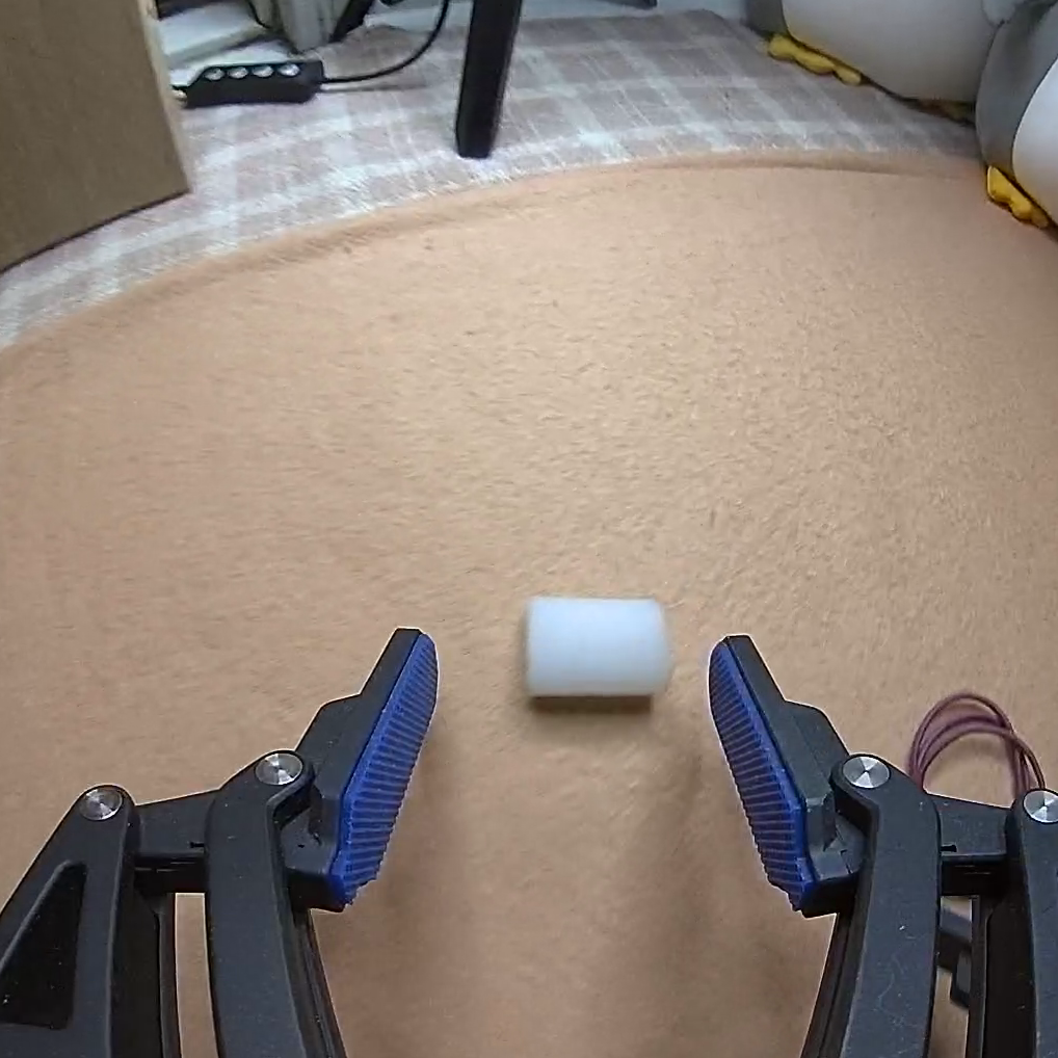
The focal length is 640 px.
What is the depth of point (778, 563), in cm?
15.4
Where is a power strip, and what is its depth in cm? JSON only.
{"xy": [254, 80], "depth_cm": 22.0}
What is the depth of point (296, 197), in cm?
19.9
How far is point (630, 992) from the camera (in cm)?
10.7
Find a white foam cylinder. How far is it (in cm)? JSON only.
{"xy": [593, 654], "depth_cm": 12.9}
